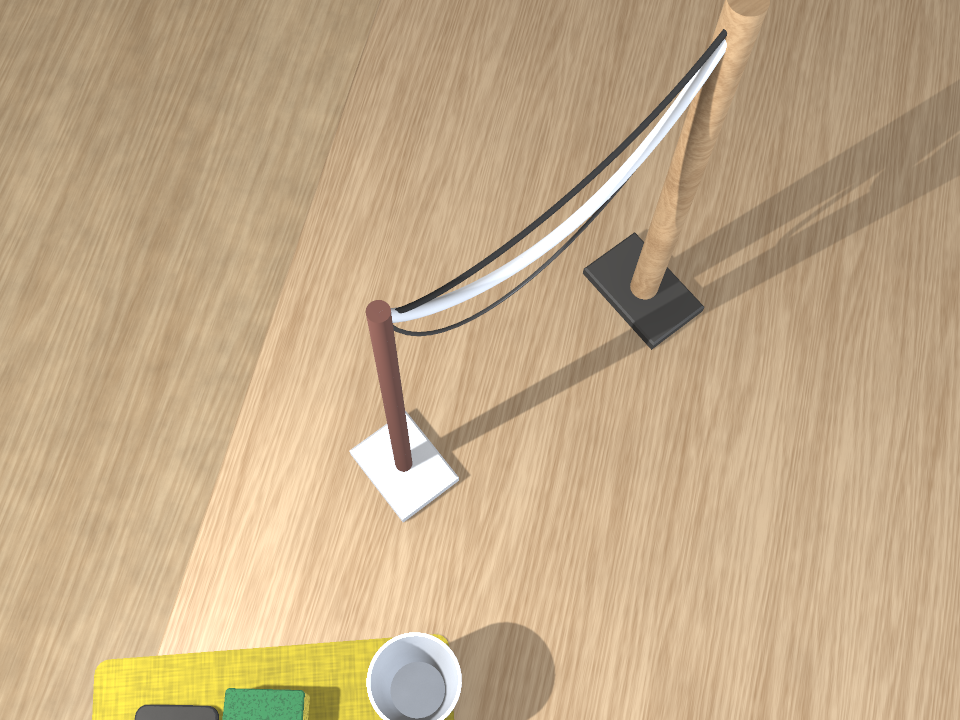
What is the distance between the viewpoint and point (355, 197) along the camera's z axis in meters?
1.131

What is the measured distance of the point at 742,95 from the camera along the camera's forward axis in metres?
1.186

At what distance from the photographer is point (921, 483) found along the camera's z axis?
1.030m

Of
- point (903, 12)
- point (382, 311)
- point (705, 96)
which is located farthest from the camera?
point (903, 12)

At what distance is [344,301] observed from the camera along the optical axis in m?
1.088

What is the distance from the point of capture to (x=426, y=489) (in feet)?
3.294

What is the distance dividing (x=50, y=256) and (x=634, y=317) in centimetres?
130.6

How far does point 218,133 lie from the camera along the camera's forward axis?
2.084m

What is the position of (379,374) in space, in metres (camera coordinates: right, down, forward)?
(-0.071, 0.010, 0.783)

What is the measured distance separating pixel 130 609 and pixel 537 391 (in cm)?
99.9

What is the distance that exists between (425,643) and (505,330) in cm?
32.3

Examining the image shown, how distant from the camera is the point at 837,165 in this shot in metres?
1.155

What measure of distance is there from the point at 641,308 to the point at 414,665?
15.71 inches

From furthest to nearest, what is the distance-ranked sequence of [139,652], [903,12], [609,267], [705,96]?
[139,652] → [903,12] → [609,267] → [705,96]

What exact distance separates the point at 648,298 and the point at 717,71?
36.0 centimetres

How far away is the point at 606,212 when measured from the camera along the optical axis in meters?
1.130

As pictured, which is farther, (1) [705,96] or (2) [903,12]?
(2) [903,12]

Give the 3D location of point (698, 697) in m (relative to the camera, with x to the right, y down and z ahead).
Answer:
(0.189, 0.293, 0.956)

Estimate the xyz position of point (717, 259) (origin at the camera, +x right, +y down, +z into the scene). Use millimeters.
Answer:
(240, -101, 1112)

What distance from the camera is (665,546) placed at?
1.004m

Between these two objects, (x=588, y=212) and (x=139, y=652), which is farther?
(x=139, y=652)

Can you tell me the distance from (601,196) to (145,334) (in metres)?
1.323
